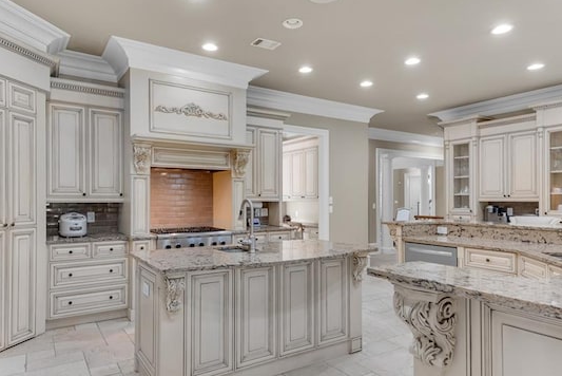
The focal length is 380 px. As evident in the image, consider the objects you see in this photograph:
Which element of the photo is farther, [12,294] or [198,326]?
[12,294]

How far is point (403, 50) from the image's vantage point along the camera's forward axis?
4.01 meters

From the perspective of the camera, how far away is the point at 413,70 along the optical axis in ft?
15.2

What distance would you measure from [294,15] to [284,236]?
9.40ft

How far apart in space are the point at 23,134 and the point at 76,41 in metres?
1.09

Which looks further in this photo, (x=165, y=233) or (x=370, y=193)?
(x=370, y=193)

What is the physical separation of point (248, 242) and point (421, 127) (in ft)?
21.1

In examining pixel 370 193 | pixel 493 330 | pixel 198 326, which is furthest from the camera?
pixel 370 193

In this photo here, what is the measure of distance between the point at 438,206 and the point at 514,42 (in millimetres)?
6443

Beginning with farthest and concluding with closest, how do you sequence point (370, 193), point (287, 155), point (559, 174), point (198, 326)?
point (370, 193)
point (287, 155)
point (559, 174)
point (198, 326)

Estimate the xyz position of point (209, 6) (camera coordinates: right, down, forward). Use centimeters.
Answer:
(-58, -146, 304)

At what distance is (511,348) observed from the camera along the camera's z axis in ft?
4.41

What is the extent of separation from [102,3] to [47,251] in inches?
92.4

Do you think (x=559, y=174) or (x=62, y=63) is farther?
(x=559, y=174)

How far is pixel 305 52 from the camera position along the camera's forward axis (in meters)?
4.03

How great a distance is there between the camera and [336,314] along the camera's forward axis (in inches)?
123

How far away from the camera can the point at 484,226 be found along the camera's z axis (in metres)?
3.85

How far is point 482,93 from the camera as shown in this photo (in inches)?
226

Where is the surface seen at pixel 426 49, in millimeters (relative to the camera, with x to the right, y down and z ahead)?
(1505, -1439, 3983)

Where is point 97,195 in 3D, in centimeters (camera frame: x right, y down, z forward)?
(-202, 9, 410)

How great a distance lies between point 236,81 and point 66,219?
2454 millimetres

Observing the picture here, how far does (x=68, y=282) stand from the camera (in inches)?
146

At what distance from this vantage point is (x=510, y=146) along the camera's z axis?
229 inches
